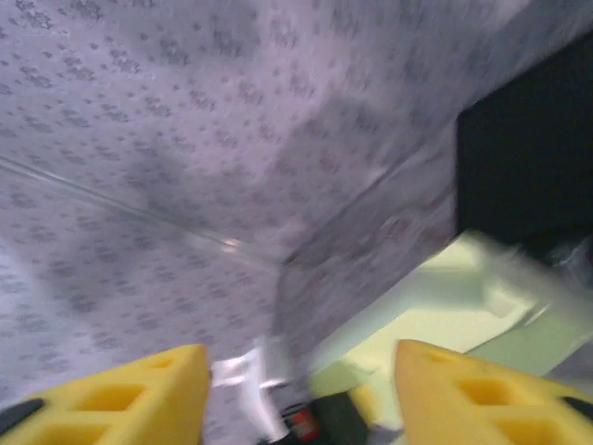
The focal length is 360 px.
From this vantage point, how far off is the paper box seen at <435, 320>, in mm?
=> 238 mm.
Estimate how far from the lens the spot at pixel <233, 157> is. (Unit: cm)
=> 71.6 cm or so.
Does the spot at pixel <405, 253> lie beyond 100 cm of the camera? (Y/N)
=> N.
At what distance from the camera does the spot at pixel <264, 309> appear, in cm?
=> About 92.9 cm from the camera.
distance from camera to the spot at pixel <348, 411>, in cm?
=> That's 29.7 cm.
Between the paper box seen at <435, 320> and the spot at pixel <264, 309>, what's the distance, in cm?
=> I'd say 73.0 cm.
